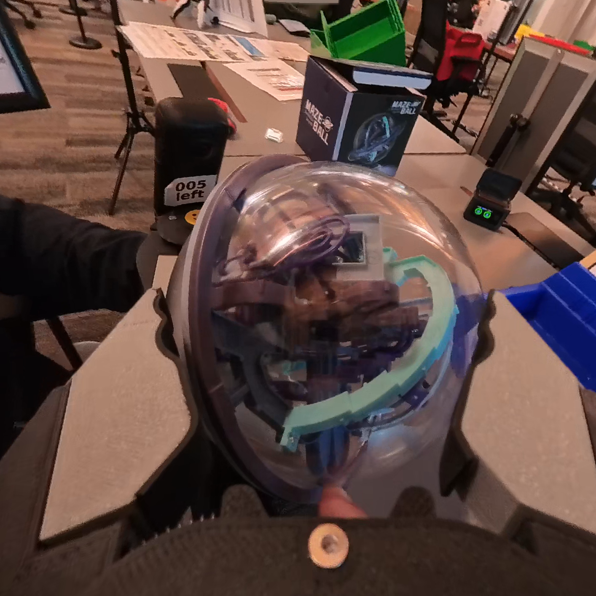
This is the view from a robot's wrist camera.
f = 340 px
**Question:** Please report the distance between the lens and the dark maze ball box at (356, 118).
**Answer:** I'd estimate 60.9 cm.

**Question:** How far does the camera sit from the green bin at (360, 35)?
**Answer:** Close to 113.7 cm.

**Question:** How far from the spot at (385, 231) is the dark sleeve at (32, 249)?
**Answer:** Just about 37.6 cm.

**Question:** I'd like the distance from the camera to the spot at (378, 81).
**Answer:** Its depth is about 57.8 cm.

